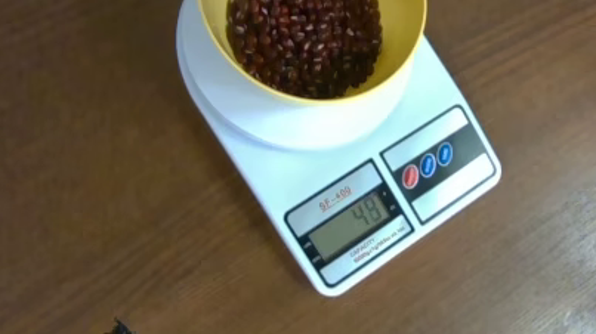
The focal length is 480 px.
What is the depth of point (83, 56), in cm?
30.1
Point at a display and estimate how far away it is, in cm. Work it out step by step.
Position in the image: (361, 217)
Edges: (316, 248), (382, 203)
Size in pixels = sqrt((382 - 316)^2 + (248 - 203)^2) = 80 px
Real size: about 5.1 cm
Distance from the camera = focal length * real size / size in pixels = 480 * 5.1 / 80 = 30.6 cm
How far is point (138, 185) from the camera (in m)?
0.30
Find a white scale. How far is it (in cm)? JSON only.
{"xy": [361, 175], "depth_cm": 30.8}
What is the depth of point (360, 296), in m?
0.32
